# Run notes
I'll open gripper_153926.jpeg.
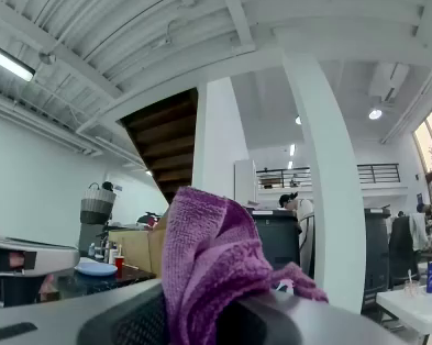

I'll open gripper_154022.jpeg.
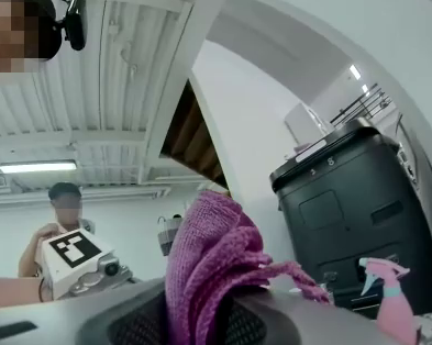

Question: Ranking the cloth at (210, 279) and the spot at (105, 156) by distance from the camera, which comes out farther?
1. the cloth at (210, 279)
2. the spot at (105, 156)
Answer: 2

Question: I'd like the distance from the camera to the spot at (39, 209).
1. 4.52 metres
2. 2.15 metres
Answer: 2

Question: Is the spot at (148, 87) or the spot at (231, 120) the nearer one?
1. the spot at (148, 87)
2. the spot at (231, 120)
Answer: 2

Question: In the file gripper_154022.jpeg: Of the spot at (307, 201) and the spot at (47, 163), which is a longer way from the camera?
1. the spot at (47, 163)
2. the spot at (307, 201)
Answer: 1

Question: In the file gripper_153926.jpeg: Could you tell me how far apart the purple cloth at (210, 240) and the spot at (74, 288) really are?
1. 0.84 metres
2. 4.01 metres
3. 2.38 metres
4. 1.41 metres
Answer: 1

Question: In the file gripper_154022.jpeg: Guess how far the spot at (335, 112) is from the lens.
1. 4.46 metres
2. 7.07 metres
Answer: 1

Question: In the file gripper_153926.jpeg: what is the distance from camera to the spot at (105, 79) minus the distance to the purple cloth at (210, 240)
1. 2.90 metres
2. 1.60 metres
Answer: 2

